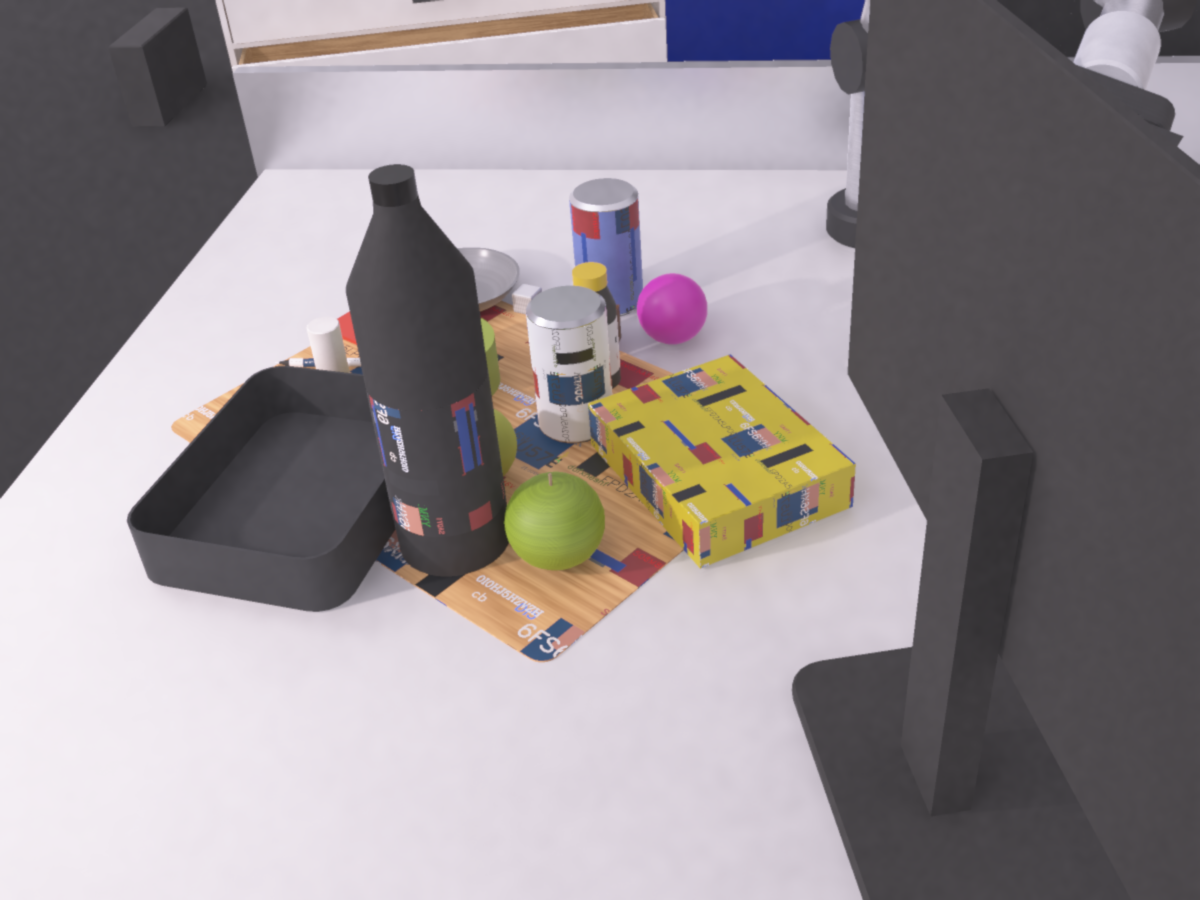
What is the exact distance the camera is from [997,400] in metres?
0.647

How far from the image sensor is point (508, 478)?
1.071 m

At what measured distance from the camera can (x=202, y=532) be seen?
3.398 feet

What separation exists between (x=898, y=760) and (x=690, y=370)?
1.351ft

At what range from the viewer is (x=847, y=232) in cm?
133.7

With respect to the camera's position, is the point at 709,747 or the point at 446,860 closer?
the point at 446,860

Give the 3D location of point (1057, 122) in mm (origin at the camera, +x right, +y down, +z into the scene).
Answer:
(192, -138, 540)

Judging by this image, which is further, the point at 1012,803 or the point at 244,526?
the point at 244,526

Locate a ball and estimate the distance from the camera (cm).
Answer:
[672, 308], 117.6 cm

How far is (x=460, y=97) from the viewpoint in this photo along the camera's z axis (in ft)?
4.955

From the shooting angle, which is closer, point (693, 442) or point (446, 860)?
point (446, 860)

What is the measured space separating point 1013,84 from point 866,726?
423mm

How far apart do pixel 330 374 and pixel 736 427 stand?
0.361 metres

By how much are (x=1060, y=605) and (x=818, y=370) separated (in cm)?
58.5

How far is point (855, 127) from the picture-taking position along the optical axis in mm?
1290

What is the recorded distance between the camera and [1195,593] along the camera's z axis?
0.481 metres

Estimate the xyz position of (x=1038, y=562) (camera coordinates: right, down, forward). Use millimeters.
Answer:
(213, 55, 623)

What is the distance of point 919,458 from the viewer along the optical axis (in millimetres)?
781

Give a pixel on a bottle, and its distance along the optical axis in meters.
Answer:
(427,383), 0.873 meters
